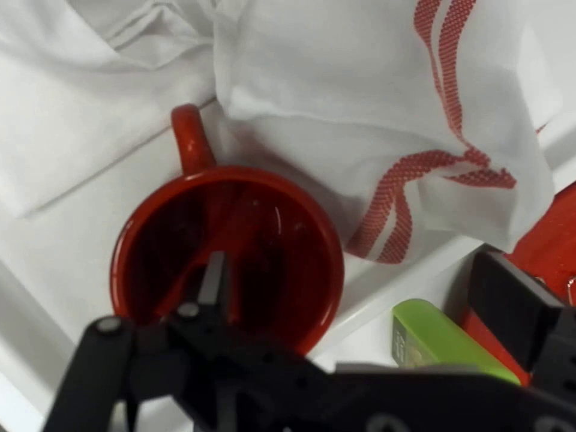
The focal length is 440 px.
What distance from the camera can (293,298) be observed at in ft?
0.675

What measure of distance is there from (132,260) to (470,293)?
12.7 centimetres

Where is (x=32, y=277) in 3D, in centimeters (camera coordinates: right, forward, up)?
(-14.1, 23.6, -3.4)

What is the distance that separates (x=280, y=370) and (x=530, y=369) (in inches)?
3.41

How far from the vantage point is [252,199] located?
0.204 meters

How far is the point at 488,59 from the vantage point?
19.6cm

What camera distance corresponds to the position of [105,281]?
0.798ft

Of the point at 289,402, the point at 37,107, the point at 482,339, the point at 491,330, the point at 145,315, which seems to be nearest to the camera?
the point at 289,402

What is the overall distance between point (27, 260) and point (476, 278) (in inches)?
8.70

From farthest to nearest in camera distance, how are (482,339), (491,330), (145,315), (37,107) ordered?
(482,339) → (37,107) → (145,315) → (491,330)

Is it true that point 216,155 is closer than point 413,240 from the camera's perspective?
No

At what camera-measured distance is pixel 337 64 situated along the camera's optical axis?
146 mm

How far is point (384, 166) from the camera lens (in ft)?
0.499

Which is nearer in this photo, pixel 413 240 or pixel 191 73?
pixel 413 240

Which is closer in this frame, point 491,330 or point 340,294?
point 491,330

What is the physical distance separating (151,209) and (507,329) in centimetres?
12.5

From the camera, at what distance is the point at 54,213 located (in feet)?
0.745

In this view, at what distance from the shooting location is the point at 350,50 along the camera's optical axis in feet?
0.505

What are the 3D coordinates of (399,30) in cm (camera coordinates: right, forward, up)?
(4.2, 17.2, 7.1)

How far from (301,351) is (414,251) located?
0.062 meters

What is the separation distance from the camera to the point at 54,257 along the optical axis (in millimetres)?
234

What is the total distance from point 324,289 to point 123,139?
124 millimetres

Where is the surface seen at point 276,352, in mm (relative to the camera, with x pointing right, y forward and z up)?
(-2, 92, -29)
